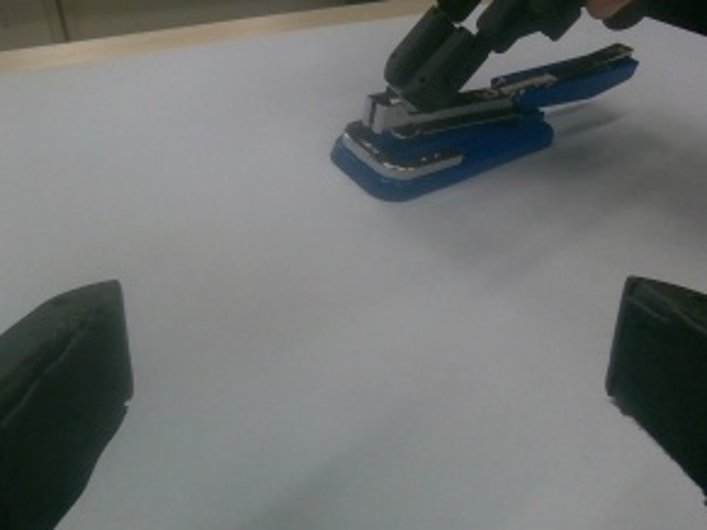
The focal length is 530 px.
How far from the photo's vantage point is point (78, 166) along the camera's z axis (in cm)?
25.6

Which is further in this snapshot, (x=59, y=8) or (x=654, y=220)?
(x=59, y=8)

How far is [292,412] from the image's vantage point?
0.17 m

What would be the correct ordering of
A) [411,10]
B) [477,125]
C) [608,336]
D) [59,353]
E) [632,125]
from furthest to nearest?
1. [411,10]
2. [632,125]
3. [477,125]
4. [608,336]
5. [59,353]

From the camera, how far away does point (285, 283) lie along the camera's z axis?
0.21m

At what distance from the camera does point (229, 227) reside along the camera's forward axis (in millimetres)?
234

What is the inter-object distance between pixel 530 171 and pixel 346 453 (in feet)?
0.67

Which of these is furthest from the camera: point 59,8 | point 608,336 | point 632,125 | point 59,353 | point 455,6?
point 59,8

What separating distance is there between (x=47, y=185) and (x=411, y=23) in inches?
13.55

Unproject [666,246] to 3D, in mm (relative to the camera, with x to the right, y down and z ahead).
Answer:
(150, -9, 263)

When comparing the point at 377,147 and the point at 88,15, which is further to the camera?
the point at 88,15

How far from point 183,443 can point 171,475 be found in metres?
0.01

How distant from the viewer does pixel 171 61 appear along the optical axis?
35.6 cm

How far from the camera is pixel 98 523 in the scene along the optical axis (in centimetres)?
13.7

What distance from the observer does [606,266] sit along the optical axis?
24.6 cm

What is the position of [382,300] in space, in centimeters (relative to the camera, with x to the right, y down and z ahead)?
(1.1, 1.4, 21.2)

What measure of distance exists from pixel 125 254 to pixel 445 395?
0.457ft

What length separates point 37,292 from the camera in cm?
19.2

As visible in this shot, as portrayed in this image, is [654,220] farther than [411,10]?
No

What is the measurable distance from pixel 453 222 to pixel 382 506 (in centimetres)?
14.4

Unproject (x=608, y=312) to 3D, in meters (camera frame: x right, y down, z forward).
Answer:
(0.104, 0.020, 0.223)

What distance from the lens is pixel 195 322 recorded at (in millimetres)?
192

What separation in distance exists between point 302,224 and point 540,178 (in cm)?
14.0
